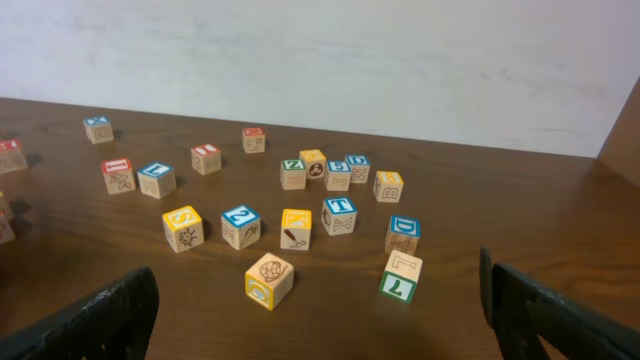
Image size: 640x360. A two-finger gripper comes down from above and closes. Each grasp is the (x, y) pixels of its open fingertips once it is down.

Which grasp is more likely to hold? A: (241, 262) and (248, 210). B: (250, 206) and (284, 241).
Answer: A

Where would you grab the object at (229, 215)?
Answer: [[219, 244], [262, 223]]

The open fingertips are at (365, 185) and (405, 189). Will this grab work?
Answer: Yes

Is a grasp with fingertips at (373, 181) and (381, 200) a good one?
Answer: Yes

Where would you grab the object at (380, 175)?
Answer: [[361, 191], [413, 192]]

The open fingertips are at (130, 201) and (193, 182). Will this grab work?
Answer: Yes

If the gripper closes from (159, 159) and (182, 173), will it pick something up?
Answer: No

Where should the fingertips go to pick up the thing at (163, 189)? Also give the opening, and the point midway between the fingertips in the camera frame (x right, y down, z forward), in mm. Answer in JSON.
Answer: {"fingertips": [[139, 200], [178, 175]], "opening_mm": 64, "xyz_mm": [-192, 11, 396]}

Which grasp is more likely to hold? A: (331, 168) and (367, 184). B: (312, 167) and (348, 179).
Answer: A

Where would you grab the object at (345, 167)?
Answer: [[321, 187], [370, 170]]

